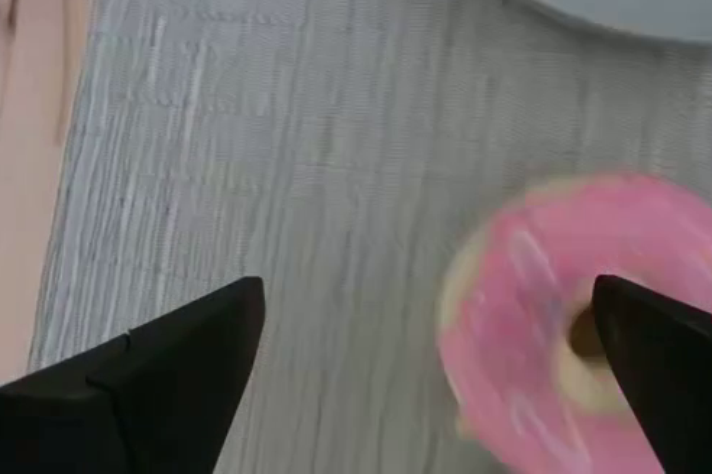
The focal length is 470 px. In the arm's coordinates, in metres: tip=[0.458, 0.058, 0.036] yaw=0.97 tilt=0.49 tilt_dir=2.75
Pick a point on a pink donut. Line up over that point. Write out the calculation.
Pink donut: pixel (620, 226)
Going straight down, the gripper lands at: (435, 297)
Gap right in the picture ≈ 0.044 m
Gap up in the picture ≈ 0.017 m
Picture right, in the arm's axes = (cos(yaw), sin(yaw)) = (cos(0.97), sin(0.97)) = (0.565, 0.825)
Picture up, in the arm's axes = (-sin(yaw), cos(yaw)) = (-0.825, 0.565)
Move = gap right × picture right + gap up × picture up = 0.044 × (0.565, 0.825) + 0.017 × (-0.825, 0.565) = (0.011, 0.046) m
Goal = tip + move = (0.458, 0.058) + (0.011, 0.046) = (0.469, 0.104) m
Distance to move = √(0.011² + 0.046²) = 0.047 m
Already lined up (within 0.02 m)? 0.047 ≥ 0.02, so no
